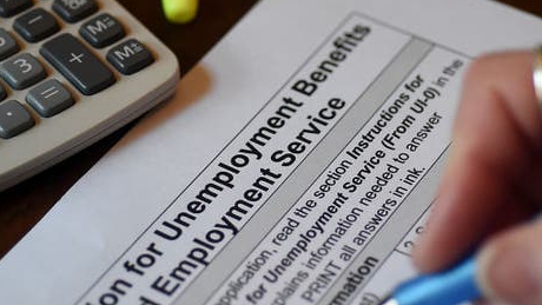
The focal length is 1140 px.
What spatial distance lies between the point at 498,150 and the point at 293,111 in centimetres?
12

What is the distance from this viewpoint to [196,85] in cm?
49

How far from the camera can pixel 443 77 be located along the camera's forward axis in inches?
19.1

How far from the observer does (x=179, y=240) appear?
44 cm

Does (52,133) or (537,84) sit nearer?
(537,84)

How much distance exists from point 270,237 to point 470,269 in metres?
0.09

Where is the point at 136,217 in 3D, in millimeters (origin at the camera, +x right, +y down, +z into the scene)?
(-53, 25, 446)

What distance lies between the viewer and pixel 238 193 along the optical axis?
17.8 inches

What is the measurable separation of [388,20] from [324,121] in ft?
0.21

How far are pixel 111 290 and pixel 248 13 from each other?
0.15 metres

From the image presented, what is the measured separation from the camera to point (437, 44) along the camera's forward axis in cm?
50

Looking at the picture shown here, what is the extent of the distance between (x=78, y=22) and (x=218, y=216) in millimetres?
112

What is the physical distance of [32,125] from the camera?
46 cm

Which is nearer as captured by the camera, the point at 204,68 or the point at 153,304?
the point at 153,304

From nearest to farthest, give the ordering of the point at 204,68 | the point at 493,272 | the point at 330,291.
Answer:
1. the point at 493,272
2. the point at 330,291
3. the point at 204,68

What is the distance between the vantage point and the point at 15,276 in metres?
0.43

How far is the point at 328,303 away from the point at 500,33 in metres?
0.16

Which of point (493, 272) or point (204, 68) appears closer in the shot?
point (493, 272)

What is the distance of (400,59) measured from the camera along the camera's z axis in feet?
1.63

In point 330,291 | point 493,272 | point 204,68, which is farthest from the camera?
point 204,68

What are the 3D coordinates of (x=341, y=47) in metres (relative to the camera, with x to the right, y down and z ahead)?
(0.03, -0.05, 0.50)

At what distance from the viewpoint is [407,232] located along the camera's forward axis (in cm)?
43

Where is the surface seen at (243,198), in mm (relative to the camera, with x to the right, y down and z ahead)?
(-11, 18, 450)
